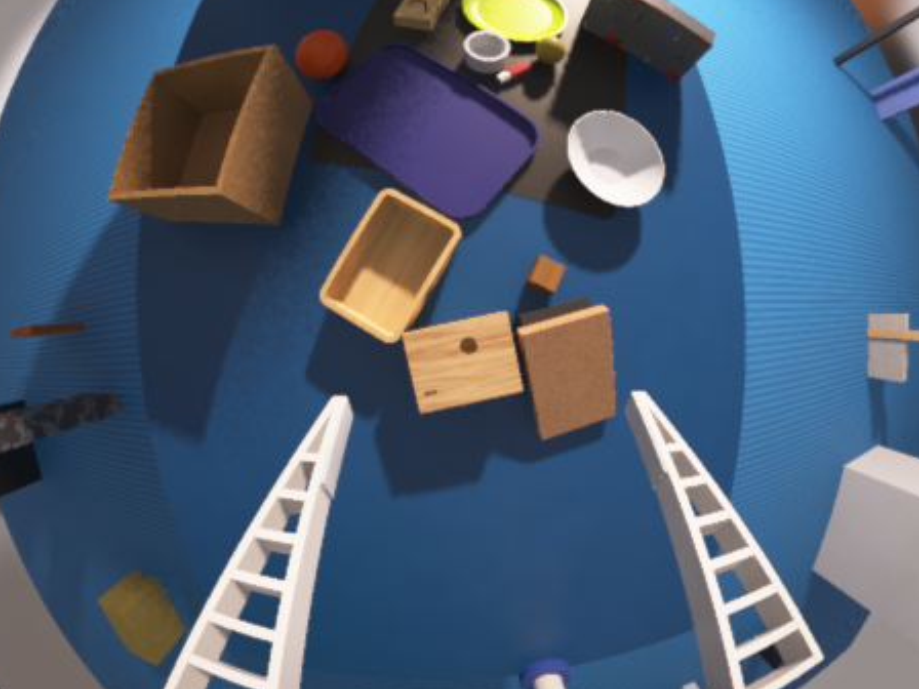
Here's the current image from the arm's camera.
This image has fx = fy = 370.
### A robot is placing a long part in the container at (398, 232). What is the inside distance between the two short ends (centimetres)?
12.2

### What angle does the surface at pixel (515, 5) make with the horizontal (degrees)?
0

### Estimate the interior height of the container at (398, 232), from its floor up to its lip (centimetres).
3.6

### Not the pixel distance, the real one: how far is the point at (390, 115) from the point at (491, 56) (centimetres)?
15.6

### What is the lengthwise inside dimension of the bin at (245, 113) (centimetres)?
17.5

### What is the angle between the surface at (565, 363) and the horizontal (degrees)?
20

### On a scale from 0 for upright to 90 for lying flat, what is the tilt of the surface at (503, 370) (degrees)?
90

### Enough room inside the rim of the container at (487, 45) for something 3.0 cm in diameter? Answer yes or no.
Yes

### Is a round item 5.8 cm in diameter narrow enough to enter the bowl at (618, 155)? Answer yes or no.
Yes

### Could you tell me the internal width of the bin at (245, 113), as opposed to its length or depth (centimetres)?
15.4

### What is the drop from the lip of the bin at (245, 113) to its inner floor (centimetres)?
11.8

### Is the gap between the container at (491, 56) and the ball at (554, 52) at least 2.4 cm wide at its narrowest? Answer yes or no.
Yes

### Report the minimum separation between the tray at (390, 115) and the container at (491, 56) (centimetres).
2.1

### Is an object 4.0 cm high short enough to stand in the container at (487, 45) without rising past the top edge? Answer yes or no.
No

